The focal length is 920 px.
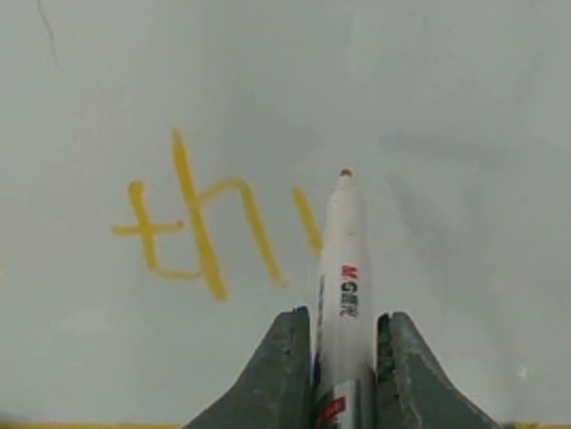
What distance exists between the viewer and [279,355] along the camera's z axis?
0.121 m

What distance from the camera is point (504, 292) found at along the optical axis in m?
0.257

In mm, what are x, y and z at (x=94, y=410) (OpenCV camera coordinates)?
(-60, 62, 295)

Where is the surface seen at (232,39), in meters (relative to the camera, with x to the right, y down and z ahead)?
(-0.012, -0.043, 0.226)

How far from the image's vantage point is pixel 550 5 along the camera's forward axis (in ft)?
0.697

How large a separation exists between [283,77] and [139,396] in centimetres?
11.8

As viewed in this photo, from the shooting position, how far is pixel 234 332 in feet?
0.899

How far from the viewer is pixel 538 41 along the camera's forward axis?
218mm

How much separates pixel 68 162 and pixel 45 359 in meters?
0.071

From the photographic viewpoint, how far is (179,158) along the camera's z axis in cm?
24.6

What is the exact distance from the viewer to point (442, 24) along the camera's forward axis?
218 millimetres

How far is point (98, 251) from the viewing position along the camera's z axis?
0.265 meters

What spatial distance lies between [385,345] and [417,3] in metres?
0.113

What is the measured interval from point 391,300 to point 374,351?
127mm

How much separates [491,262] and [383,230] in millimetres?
32

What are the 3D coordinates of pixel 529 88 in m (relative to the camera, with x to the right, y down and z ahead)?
(0.061, -0.031, 0.224)

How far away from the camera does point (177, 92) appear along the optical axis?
0.772ft
